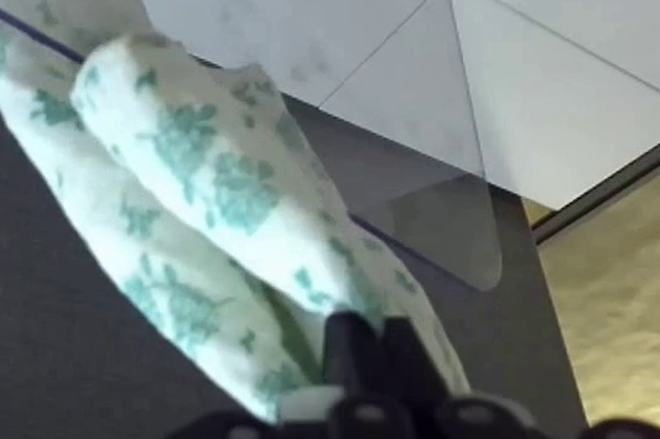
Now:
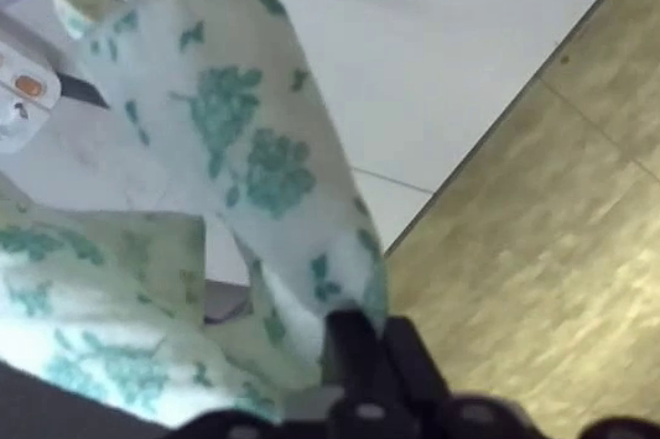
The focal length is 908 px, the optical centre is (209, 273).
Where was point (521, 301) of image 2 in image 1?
out of view
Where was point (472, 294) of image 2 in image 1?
out of view
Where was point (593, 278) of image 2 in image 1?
out of view
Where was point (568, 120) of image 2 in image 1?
out of view
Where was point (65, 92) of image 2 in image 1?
out of view
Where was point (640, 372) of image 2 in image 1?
out of view
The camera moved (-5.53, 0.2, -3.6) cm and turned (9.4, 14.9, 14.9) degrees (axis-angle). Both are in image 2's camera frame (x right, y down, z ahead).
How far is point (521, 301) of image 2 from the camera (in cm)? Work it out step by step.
Same point in image 1: out of view, so can't triangulate
Estimated depth ≈ 282.7 cm
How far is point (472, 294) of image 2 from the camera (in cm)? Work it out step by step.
Same point in image 1: out of view, so can't triangulate
Estimated depth ≈ 267.8 cm
